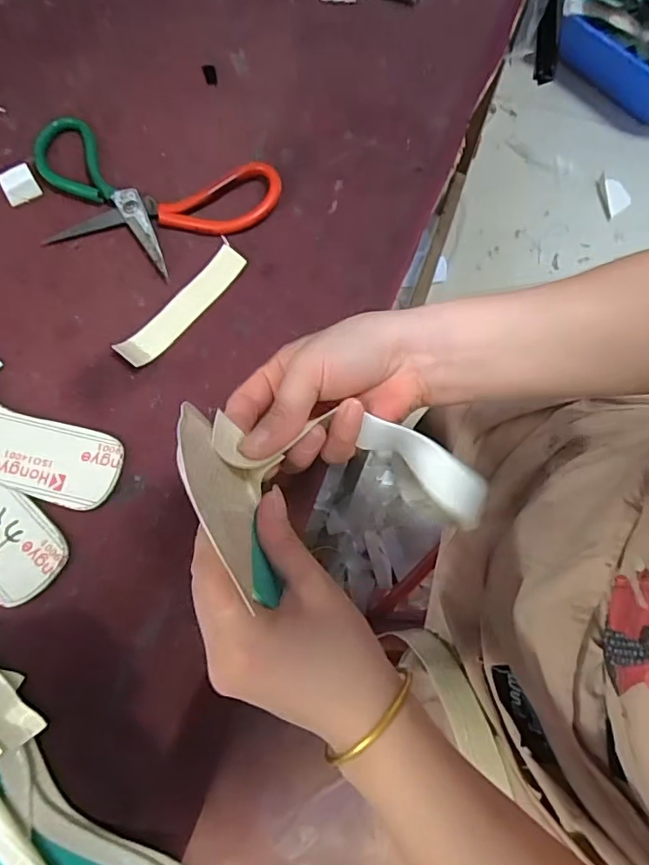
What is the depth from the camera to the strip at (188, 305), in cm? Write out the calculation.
Edge pixels: (125, 360), (240, 254)
Actual size across the view ≈ 12.1 cm
Apparent size = √((240 - 125)² + (360 - 254)²) = 156 px
Focal length ≈ 530 px
Depth = focal length × actual size / apparent size = 530 × 12.1 / 156 = 41.1 cm
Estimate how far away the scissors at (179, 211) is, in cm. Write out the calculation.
Edge pixels: (32, 147), (277, 205)
Actual size across the view ≈ 20.8 cm
Apparent size = √((277 - 32)² + (205 - 147)²) = 252 px
Depth = focal length × actual size / apparent size = 530 × 20.8 / 252 = 43.7 cm
